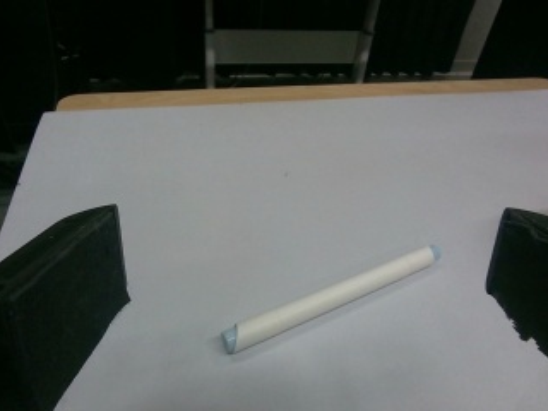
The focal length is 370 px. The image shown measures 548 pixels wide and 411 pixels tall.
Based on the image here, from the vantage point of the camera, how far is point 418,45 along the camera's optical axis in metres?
2.277

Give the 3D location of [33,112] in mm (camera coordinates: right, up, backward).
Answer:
(-804, 312, -1228)

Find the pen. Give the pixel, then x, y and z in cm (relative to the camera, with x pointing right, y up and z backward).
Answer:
(334, 300), at (3.3, -5.2, -20.5)

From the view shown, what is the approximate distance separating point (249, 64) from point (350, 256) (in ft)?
5.441

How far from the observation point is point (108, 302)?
8.0cm

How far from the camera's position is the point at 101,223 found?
0.078 meters

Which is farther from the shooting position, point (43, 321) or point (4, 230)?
point (4, 230)

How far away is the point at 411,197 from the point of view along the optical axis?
0.984ft

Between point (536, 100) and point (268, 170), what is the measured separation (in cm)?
44.0

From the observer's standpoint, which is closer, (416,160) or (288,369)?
(288,369)

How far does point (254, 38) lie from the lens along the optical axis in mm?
1671

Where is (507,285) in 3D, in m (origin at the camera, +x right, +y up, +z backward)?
(0.052, -0.018, -0.082)

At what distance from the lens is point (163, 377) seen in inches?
6.66

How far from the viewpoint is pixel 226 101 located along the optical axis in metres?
0.465

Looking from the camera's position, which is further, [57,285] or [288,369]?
[288,369]

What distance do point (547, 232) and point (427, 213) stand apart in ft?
0.720

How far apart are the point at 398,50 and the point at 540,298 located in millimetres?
2493

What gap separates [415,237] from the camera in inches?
10.31
